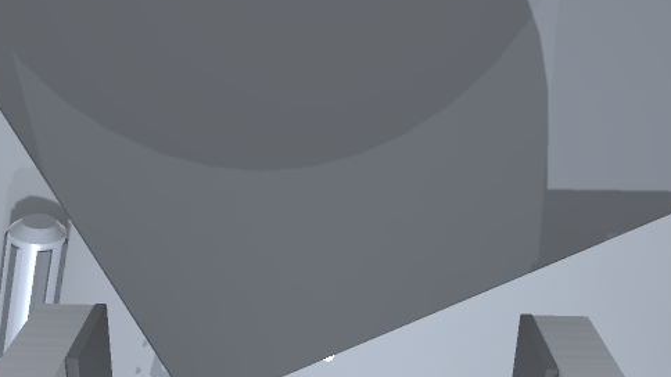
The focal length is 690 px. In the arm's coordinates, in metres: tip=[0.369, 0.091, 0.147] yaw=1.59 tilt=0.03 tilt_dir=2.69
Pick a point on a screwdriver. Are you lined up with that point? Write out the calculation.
Screwdriver: pixel (27, 275)
Going straight down, the gripper lands at: (313, 195)
Gap right in the image ≈ -0.077 m
Gap up in the image ≈ -0.019 m
Image right, in the arm's axes = (cos(yaw), sin(yaw)) = (cos(1.59), sin(1.59)) = (-0.019, 1.000)
Image up, in the arm's axes = (-sin(yaw), cos(yaw)) = (-1.000, -0.019)
Move = gap right × image right + gap up × image up = -0.077 × (-0.019, 1.000) + (-0.019) × (-1.000, -0.019) = (0.020, -0.077) m
Target = tip + move = (0.369, 0.091) + (0.020, -0.077) = (0.389, 0.014) m
Distance to move = √(0.020² + (-0.077)²) = 0.080 m
Lined up (within 0.02 m)? 0.080 ≥ 0.02, so no
